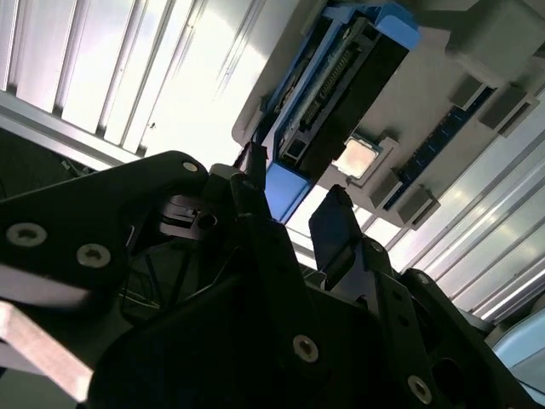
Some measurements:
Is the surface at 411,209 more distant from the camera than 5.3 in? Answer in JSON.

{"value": true}

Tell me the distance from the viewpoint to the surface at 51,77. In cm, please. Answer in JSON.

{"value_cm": 29}

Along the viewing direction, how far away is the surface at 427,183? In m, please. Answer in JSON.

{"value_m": 0.33}

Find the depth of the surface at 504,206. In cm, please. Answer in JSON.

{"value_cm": 35}

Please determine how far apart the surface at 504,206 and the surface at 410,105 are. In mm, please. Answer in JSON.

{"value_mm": 163}

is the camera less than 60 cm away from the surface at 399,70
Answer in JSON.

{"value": true}

